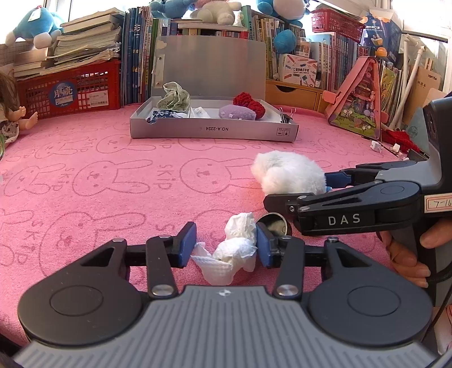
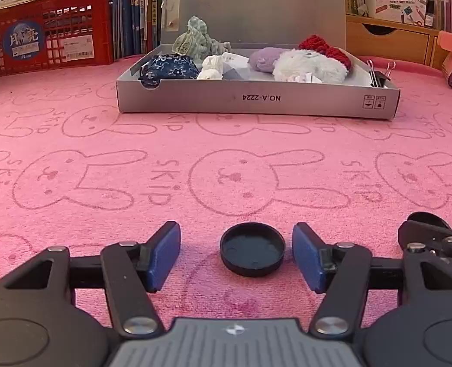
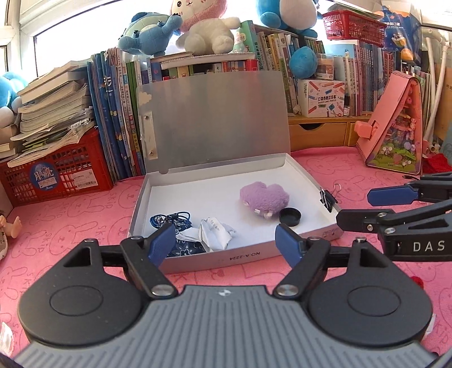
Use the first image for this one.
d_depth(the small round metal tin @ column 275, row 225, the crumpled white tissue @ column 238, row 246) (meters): 0.022
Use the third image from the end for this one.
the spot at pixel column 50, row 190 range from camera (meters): 0.187
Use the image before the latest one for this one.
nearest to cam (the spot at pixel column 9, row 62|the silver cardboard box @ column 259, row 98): silver cardboard box @ column 259, row 98
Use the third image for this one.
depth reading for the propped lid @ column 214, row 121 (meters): 0.427
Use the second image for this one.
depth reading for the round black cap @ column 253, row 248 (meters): 0.160
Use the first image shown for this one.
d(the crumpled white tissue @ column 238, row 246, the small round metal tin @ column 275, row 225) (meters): 0.037
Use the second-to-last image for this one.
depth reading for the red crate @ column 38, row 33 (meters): 0.481
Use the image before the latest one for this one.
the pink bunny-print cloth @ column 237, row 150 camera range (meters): 0.255
